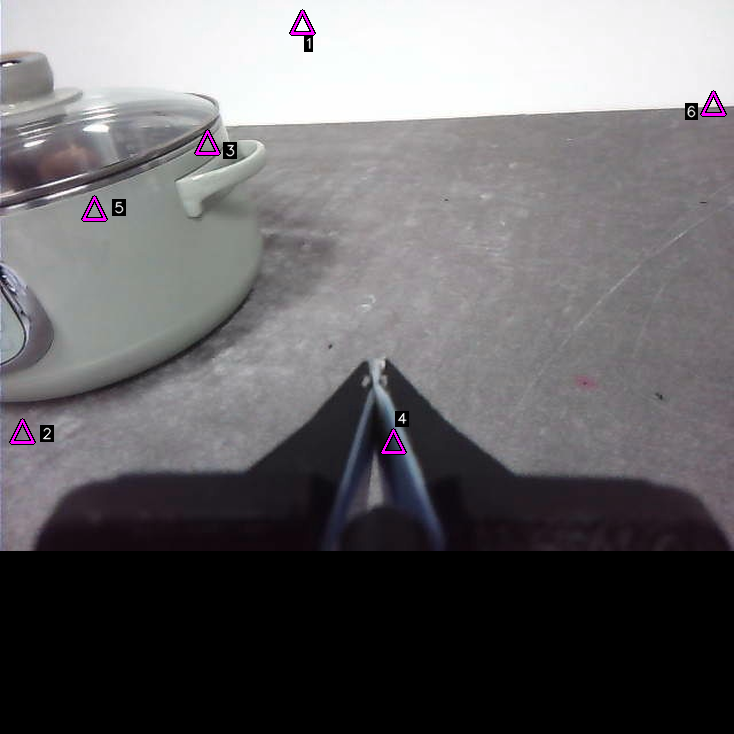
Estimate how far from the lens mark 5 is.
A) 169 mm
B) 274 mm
B) 274 mm
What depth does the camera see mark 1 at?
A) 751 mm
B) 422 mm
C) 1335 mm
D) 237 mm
A) 751 mm
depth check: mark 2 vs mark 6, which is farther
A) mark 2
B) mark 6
B) mark 6
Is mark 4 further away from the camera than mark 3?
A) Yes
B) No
B) No
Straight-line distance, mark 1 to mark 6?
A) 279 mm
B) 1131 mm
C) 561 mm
C) 561 mm
